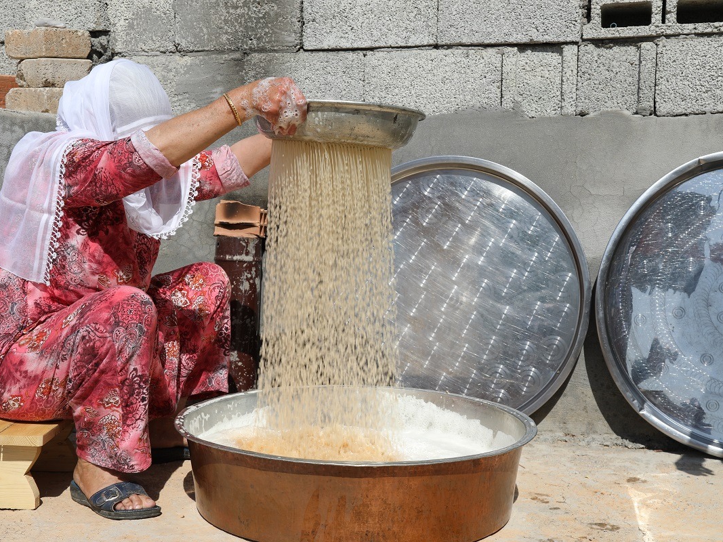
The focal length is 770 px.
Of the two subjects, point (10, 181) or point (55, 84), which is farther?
point (55, 84)

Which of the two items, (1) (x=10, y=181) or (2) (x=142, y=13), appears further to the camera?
(2) (x=142, y=13)

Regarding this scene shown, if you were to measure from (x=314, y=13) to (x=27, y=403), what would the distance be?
7.07 ft

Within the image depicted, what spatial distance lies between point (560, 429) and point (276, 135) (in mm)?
1913

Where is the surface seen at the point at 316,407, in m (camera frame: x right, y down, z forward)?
(-0.17, 0.50, 2.83)

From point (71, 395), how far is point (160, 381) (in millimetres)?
380

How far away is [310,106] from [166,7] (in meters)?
1.81

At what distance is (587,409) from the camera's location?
11.1 ft

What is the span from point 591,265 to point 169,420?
191 cm

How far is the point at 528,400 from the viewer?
333 cm

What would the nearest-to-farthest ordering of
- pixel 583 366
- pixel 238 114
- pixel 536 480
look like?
pixel 238 114 → pixel 536 480 → pixel 583 366

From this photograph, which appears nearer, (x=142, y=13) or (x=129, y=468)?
(x=129, y=468)

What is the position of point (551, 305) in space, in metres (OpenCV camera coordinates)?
(0.82, 0.15, 3.33)

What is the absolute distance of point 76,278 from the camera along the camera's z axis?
8.27ft

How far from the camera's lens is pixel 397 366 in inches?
134

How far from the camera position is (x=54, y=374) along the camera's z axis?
2.39 metres

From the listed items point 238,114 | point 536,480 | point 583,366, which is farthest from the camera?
point 583,366

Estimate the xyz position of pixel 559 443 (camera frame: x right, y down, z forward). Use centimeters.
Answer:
(86, 75, 336)

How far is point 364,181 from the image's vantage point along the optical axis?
257 cm

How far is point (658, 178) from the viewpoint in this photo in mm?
3301

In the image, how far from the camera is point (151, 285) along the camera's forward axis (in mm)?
2923

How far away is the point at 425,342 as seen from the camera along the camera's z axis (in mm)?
3416

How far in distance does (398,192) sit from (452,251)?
0.37 meters
